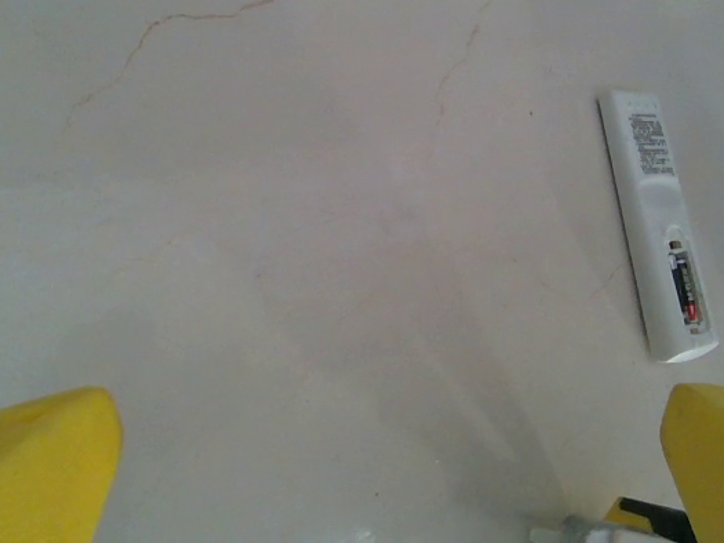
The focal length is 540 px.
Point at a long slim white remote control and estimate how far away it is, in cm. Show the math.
Position in the image: (679, 328)
Opposite edges: (630, 92), (687, 359)
Span in pixels = √((687 - 630)² + (359 - 92)²) = 273 px
True span ≈ 17.8 cm
Depth = focal length · true span / span in pixels = 540 · 17.8 / 273 = 35.2 cm
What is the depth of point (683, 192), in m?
0.397
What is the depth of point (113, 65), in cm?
24.2
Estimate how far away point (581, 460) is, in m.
0.310
